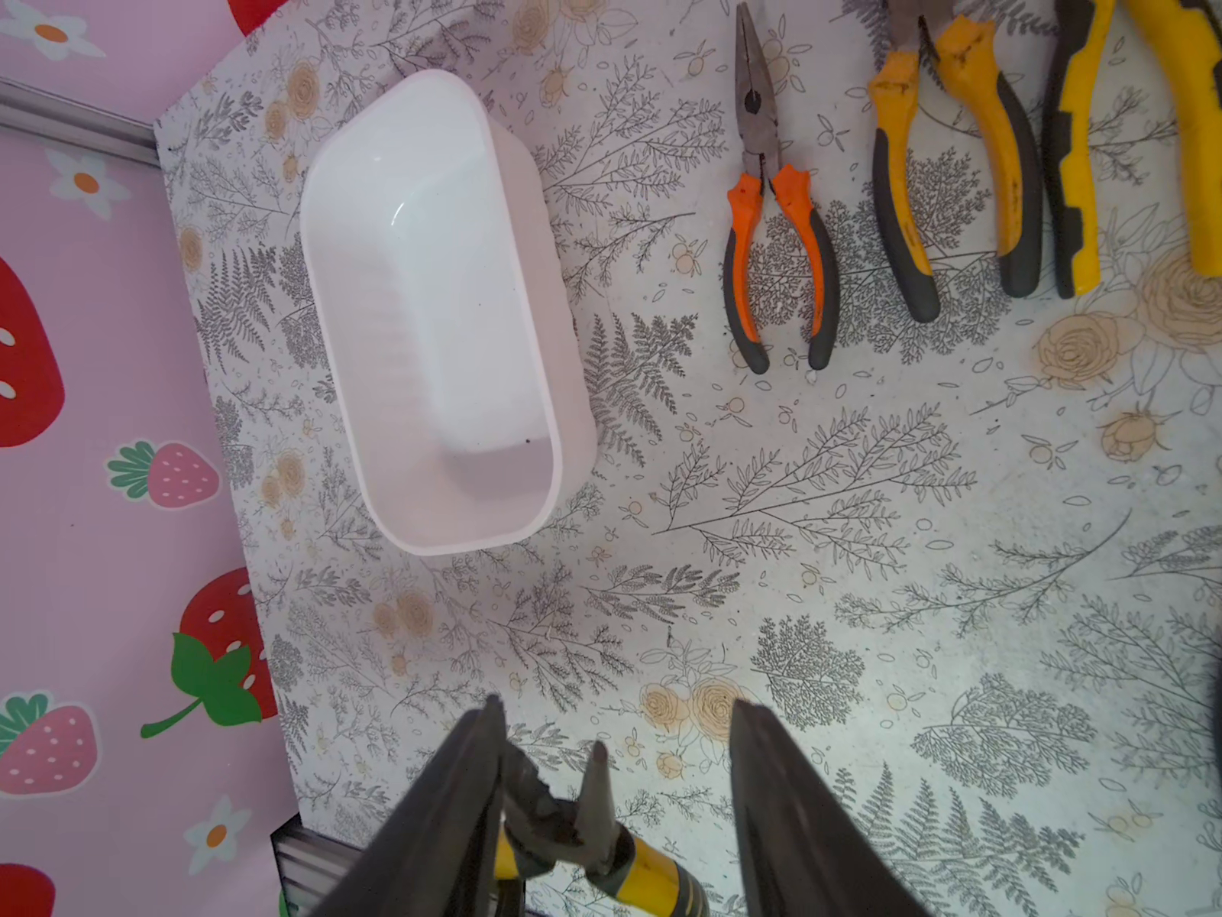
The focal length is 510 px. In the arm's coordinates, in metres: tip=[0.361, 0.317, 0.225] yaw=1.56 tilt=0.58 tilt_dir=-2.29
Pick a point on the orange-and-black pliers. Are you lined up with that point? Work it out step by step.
Orange-and-black pliers: at (756, 116)
Spot straight below the gripper: (786, 509)
Offset right in the image ≈ -0.017 m
Offset up in the image ≈ 0.187 m
Image right, in the arm's axes = (cos(yaw), sin(yaw)) = (cos(1.56), sin(1.56)) = (0.011, 1.000)
Image up, in the arm's axes = (-sin(yaw), cos(yaw)) = (-1.000, 0.011)
Move = offset right · image right + offset up · image up = -0.017 · (0.011, 1.000) + 0.187 · (-1.000, 0.011) = (-0.187, -0.015) m
New position = tip + move = (0.361, 0.317) + (-0.187, -0.015) = (0.174, 0.302) m
Length of the move = √((-0.187)² + (-0.015)²) = 0.188 m
Lined up (within 0.02 m)? 0.188 ≥ 0.02, so no
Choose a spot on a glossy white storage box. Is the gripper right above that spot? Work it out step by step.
Glossy white storage box: at (425, 221)
Spot straight below the gripper: (786, 509)
Offset right in the image ≈ -0.257 m
Offset up in the image ≈ 0.176 m
Image right, in the arm's axes = (cos(yaw), sin(yaw)) = (cos(1.56), sin(1.56)) = (0.011, 1.000)
Image up, in the arm's axes = (-sin(yaw), cos(yaw)) = (-1.000, 0.011)
Move = offset right · image right + offset up · image up = -0.257 · (0.011, 1.000) + 0.176 · (-1.000, 0.011) = (-0.179, -0.255) m
New position = tip + move = (0.361, 0.317) + (-0.179, -0.255) = (0.182, 0.062) m
Length of the move = √((-0.179)² + (-0.255)²) = 0.312 m
Lined up (within 0.02 m)? 0.312 ≥ 0.02, so no
